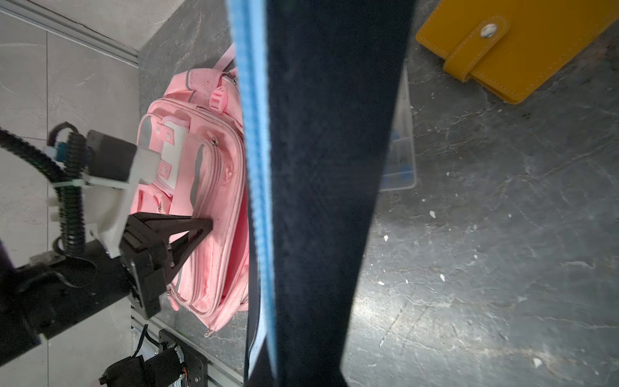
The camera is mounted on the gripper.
Estimate the distance from the camera to pixel [157, 285].
=> 19.7 cm
Can you tell how far pixel [403, 356] is from the camera?
=> 22.6 cm
Is pixel [118, 129] farther from the camera than pixel [47, 265]? (yes/no)
=> yes
Need depth of pixel [63, 192] from the camera.
=> 16.2 cm
depth from camera for pixel [204, 330]
=> 44.1 cm
